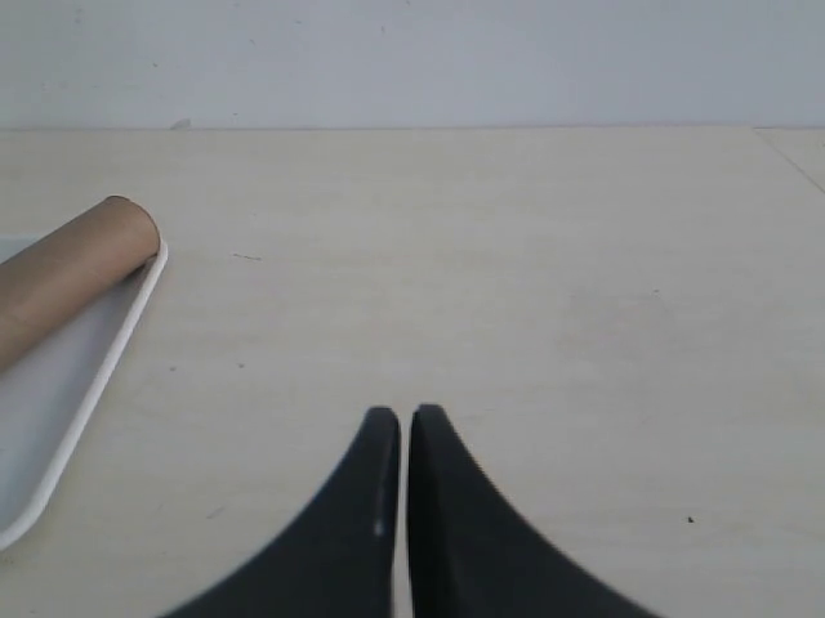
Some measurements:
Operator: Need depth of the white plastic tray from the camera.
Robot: Looks like 36.0 cm.
